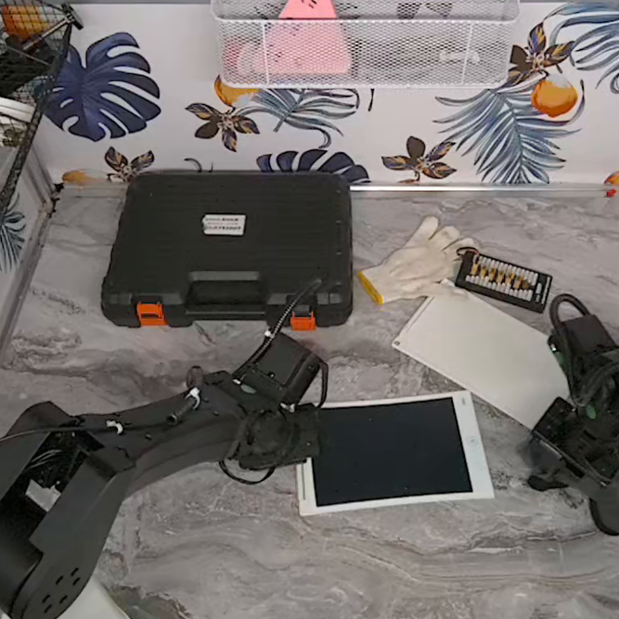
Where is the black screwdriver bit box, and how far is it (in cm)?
(526, 288), 108.8 cm
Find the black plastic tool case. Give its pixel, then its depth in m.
(200, 250), 1.077 m
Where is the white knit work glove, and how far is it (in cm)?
(428, 258), 114.0 cm
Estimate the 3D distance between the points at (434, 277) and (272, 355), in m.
0.43
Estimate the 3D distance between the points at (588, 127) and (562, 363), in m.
0.56
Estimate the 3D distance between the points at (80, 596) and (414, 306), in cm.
68.1
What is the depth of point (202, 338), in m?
1.05
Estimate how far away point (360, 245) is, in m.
1.17
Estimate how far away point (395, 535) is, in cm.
86.4
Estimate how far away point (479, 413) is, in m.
0.97
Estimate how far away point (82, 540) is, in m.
0.46
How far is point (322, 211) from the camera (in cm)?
112.3
